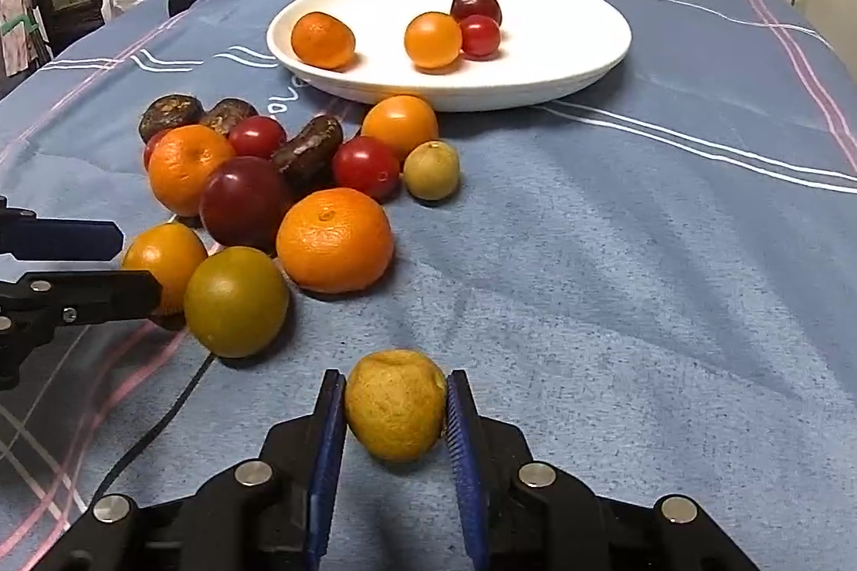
After flipping this image so left swaps with right, is the white plate at (563, 36) on the left or right?
left
If the camera wanted to lean toward the white plate at (563, 36), which way would it lean, right or left?
right
